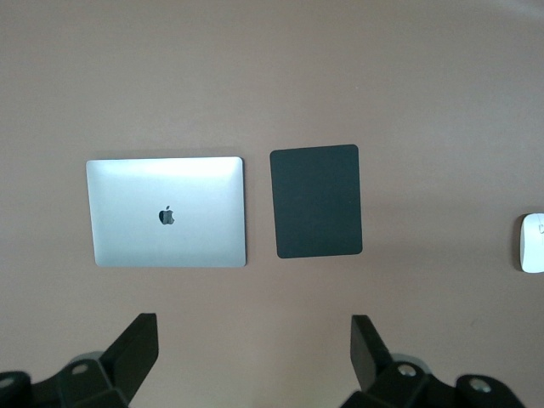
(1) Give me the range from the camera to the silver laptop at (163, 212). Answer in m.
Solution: 0.637 metres
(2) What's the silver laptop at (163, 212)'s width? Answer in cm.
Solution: 21.0 centimetres
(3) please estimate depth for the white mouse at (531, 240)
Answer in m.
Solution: 0.595 metres
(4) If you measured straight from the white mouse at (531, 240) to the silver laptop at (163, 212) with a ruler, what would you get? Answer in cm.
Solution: 68.6 centimetres
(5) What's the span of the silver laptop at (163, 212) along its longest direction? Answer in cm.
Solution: 30.6 centimetres
